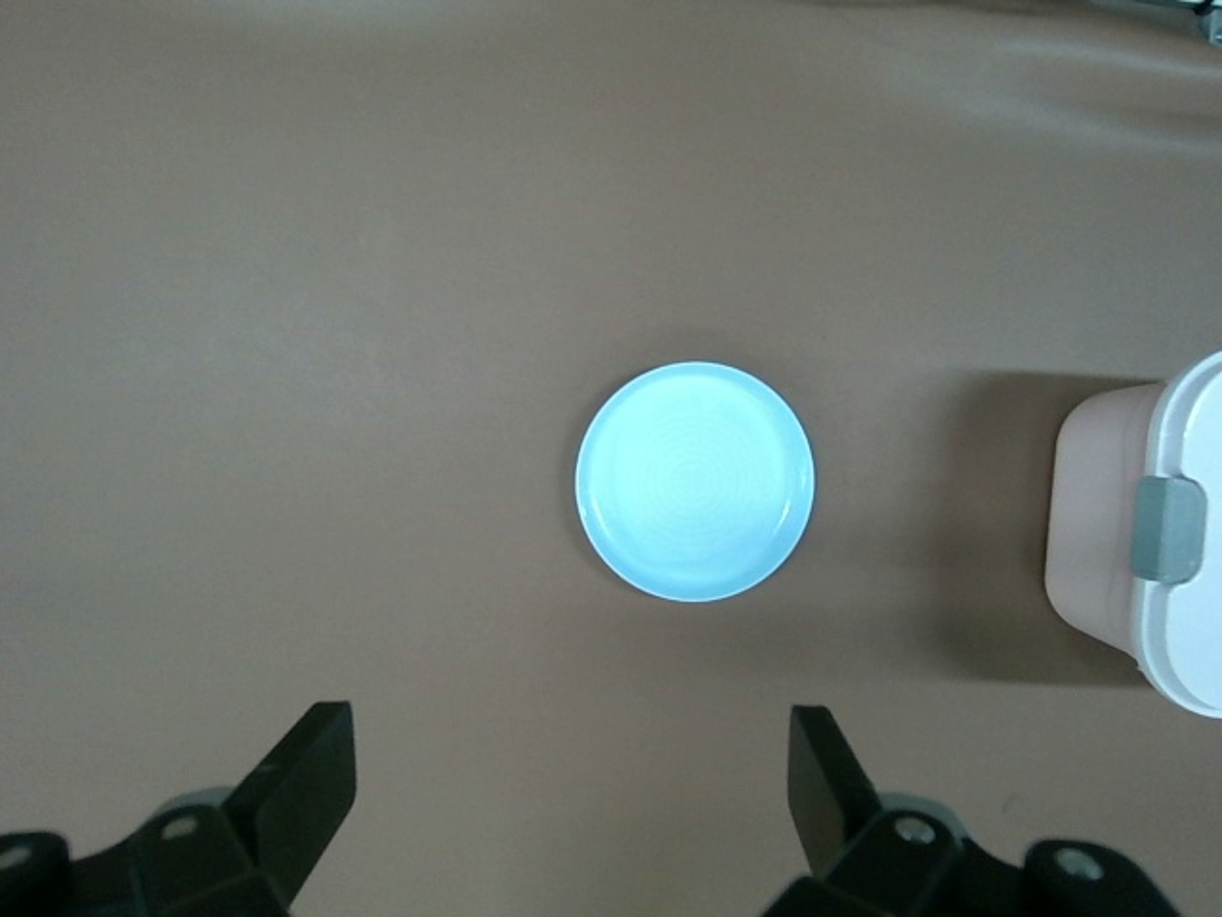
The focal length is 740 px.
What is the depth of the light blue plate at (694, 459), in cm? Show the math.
True span ≈ 18.6 cm
Edge pixels: (610, 566), (779, 398)
Apparent span = √((779 - 610)² + (566 - 398)²) = 238 px
Depth = focal length · true span / apparent span = 740 · 18.6 / 238 = 57.8 cm
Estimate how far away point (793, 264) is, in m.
0.590
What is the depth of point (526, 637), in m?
0.589
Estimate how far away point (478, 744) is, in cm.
59.1
